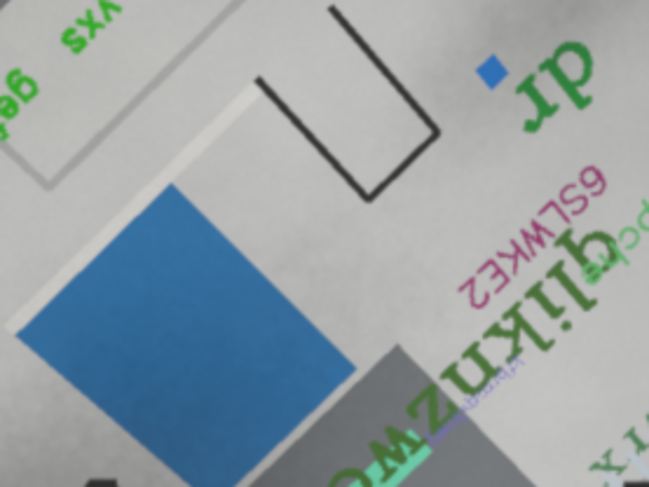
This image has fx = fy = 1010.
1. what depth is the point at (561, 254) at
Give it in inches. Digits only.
6.7
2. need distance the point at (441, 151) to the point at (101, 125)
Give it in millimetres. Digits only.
53
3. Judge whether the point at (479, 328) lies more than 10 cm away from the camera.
Yes.
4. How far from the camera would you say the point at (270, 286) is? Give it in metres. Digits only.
0.163
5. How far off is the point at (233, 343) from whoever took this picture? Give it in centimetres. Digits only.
16.4
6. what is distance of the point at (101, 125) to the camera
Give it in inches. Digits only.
6.1
